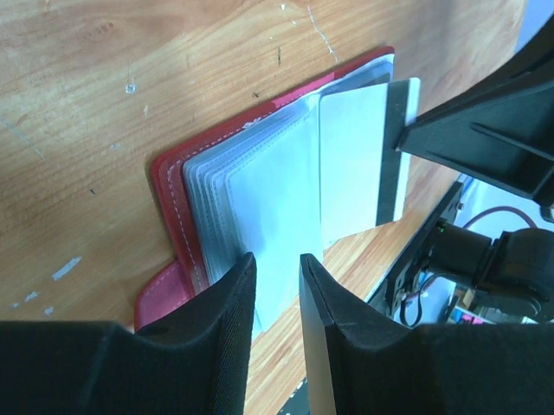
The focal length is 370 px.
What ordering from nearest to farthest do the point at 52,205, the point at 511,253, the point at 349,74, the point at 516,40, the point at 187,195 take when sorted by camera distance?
the point at 52,205
the point at 187,195
the point at 349,74
the point at 511,253
the point at 516,40

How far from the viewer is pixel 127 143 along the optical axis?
0.108 metres

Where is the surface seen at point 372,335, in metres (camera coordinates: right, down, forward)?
(0.010, 0.013, 0.039)

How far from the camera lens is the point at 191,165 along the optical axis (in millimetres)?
122

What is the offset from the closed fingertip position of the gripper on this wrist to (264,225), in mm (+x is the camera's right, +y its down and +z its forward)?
(-4, -13, 4)

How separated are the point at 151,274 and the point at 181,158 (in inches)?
1.69

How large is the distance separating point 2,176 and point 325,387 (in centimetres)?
8.5

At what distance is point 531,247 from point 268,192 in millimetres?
340

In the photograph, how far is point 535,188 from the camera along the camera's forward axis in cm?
19.9

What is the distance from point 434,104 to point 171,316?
0.977ft

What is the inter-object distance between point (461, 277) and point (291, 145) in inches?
13.24

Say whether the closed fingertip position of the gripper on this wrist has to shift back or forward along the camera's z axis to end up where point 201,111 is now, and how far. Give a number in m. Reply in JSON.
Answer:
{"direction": "back", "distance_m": 0.024}

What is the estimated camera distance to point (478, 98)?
0.613ft

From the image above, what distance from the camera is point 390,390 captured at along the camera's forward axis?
0.042 meters

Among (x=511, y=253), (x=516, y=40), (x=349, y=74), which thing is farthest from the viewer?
(x=516, y=40)

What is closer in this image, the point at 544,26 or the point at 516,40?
the point at 544,26

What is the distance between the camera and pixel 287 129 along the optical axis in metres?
0.148

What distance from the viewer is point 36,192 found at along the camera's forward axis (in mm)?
93

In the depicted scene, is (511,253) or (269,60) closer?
(269,60)

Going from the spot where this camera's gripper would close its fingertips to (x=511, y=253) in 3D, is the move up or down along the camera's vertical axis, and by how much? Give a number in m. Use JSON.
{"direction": "down", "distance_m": 0.027}

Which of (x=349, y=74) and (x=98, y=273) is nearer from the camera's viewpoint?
(x=98, y=273)

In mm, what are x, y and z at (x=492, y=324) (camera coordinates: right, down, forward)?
(20, 11, 34)

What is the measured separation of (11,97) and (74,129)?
0.015 metres

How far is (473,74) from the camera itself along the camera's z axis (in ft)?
1.226

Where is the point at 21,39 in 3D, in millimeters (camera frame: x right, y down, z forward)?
(-55, -36, 80)

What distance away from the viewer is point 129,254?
122 mm

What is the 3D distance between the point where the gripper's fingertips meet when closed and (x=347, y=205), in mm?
75
